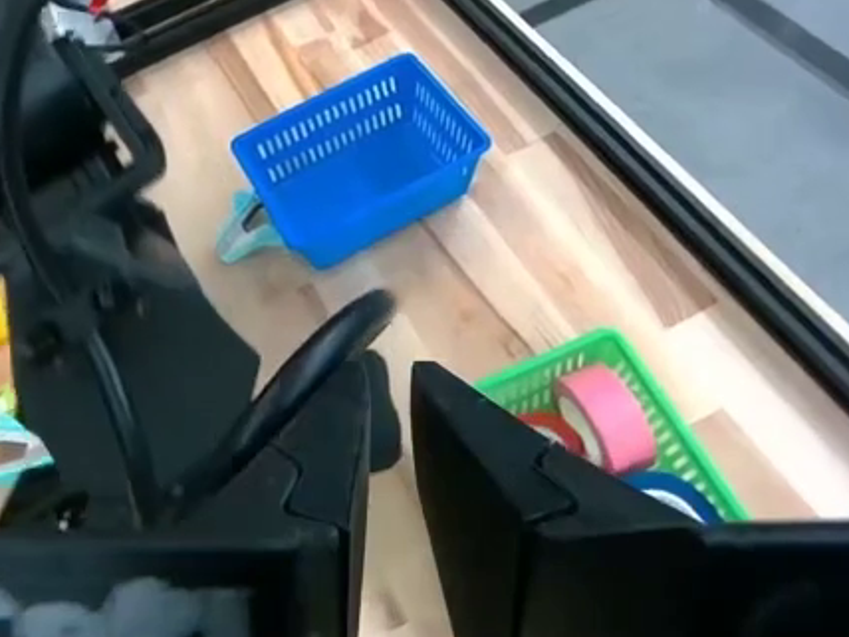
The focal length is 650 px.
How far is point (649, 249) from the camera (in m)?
0.44
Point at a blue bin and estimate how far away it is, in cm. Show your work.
Pixel: (358, 161)
Edges: (331, 88), (403, 225)
Apparent size = √((403 - 331)² + (225 - 88)²) = 155 px
Physical size ≈ 11.9 cm
Distance from the camera = focal length · physical size / apparent size = 650 · 11.9 / 155 = 49.9 cm
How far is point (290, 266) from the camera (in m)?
0.48
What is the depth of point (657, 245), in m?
0.44
